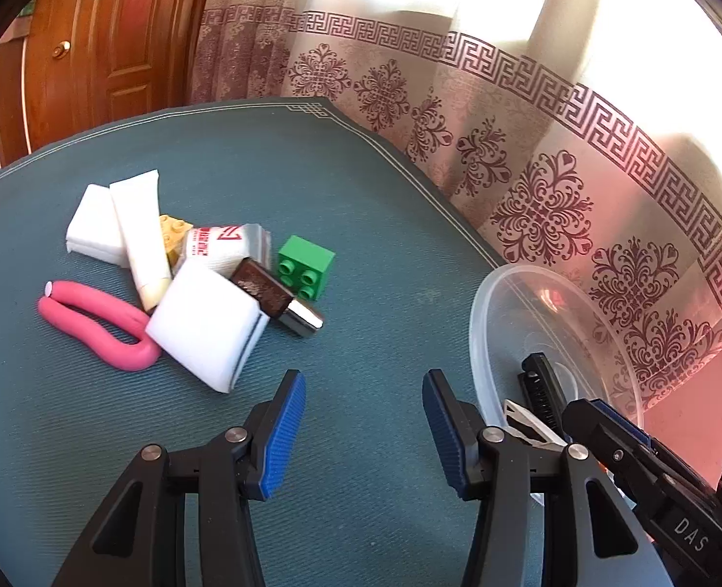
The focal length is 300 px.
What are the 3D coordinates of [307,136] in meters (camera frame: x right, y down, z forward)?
(-0.073, -0.217, 0.368)

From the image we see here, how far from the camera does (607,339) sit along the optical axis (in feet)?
0.772

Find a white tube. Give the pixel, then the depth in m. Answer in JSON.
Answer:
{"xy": [140, 237], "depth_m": 0.149}

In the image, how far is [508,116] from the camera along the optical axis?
25.5 cm

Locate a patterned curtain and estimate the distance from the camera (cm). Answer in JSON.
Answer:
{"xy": [537, 209], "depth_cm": 25.9}

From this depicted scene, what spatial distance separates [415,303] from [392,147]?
0.288 m

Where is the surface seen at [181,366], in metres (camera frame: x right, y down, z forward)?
(-0.102, 0.041, 0.144)

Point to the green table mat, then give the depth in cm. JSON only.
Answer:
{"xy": [366, 194], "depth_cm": 30.2}

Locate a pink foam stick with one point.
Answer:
(93, 323)

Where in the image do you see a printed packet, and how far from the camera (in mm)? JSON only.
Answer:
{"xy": [221, 247], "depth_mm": 162}

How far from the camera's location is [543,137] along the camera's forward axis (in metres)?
0.222

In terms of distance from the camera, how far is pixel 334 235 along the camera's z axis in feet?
0.807

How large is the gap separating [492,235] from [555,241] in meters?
0.077

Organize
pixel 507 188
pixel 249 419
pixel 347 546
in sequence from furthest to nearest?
pixel 507 188
pixel 347 546
pixel 249 419

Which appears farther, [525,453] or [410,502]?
[410,502]

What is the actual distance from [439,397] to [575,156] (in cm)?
25.9

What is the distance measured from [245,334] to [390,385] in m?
0.091

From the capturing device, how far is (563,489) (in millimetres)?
51

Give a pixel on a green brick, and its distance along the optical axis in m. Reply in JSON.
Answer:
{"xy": [305, 264], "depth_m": 0.177}

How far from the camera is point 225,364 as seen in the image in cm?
13.0

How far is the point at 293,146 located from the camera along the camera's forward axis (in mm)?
338

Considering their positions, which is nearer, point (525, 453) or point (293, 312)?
point (525, 453)

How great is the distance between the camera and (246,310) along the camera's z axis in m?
0.137
